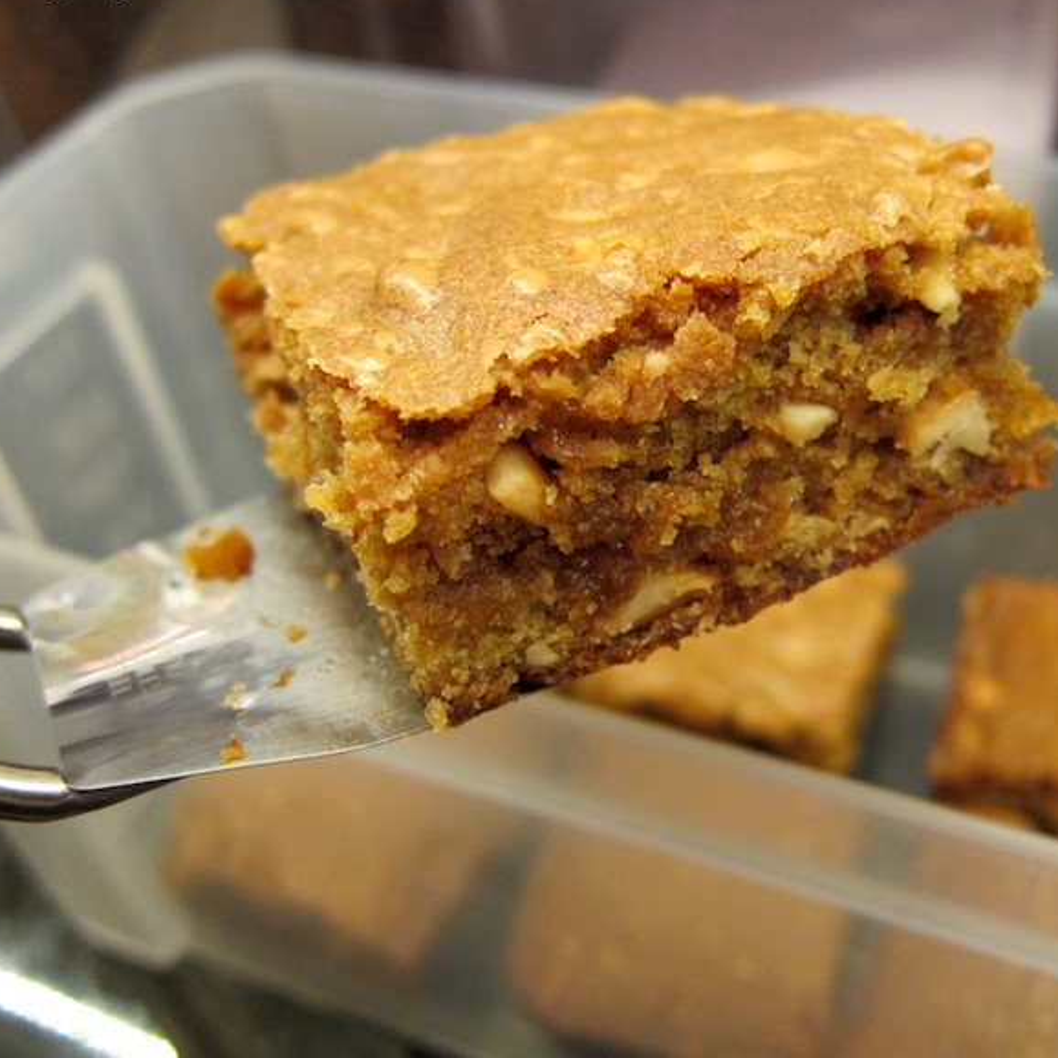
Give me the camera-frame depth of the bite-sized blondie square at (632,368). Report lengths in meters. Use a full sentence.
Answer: From the viewpoint of this photo, the bite-sized blondie square at (632,368) is 0.099 m away.
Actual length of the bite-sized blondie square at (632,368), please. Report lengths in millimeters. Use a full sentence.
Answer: At full length, the bite-sized blondie square at (632,368) measures close to 52 mm.
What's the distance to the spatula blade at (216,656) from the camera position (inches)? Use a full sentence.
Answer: The estimated depth of the spatula blade at (216,656) from the camera is 4.4 in.
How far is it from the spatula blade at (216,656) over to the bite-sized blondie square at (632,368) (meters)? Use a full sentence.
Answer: Taking depth into account, the spatula blade at (216,656) and the bite-sized blondie square at (632,368) are 0.038 m apart.
